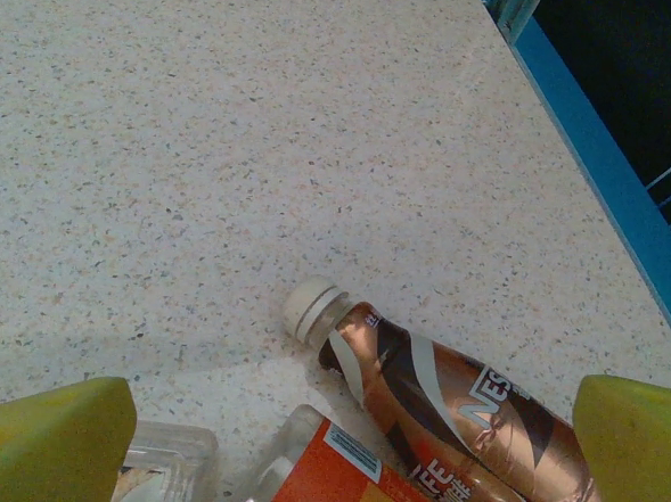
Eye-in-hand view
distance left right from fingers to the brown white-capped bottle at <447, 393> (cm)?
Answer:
Right: 3.8 cm
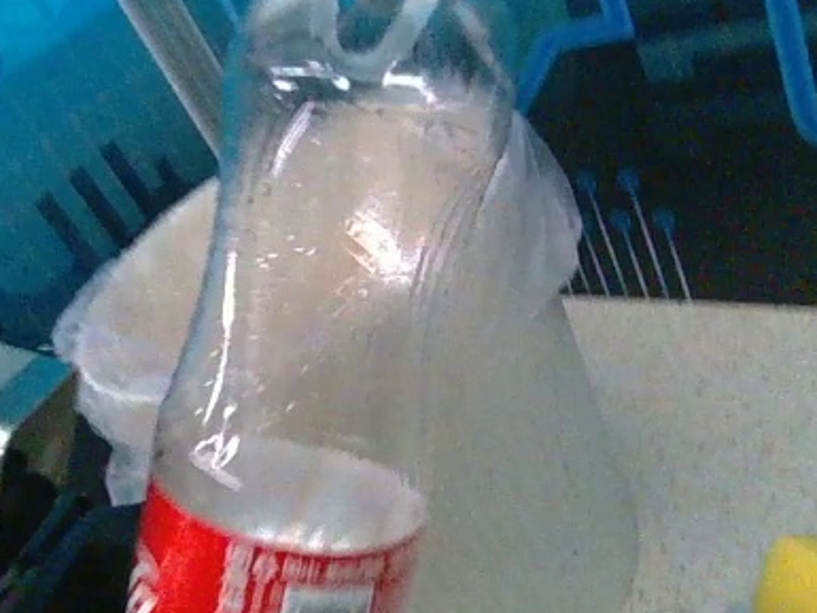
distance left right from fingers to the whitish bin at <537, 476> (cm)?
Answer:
Right: 10.6 cm
